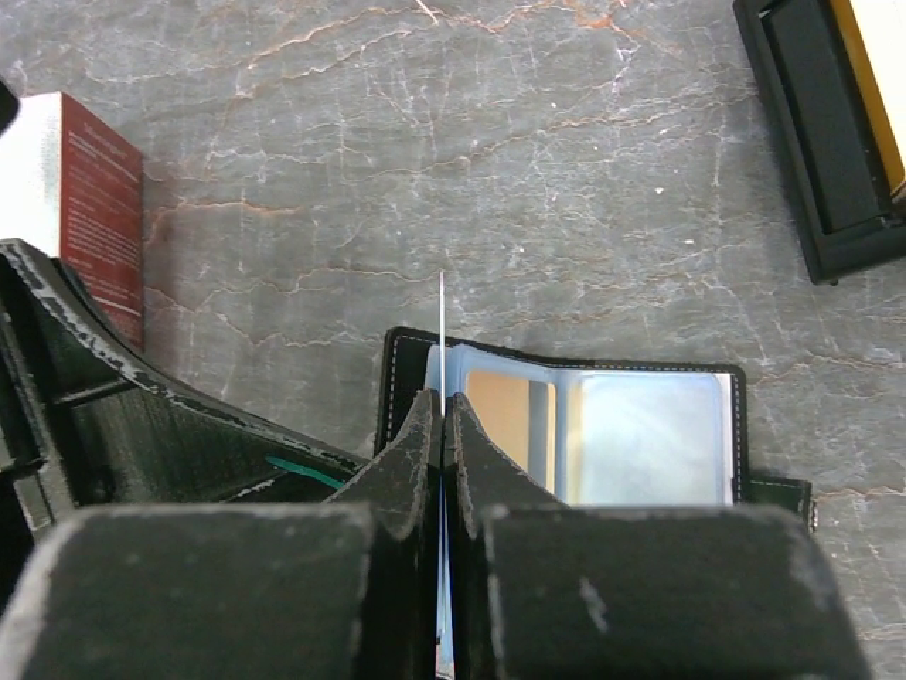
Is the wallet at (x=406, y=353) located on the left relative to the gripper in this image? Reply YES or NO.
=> YES.
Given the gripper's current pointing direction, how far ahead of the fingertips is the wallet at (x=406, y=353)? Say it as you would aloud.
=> Thirty millimetres.
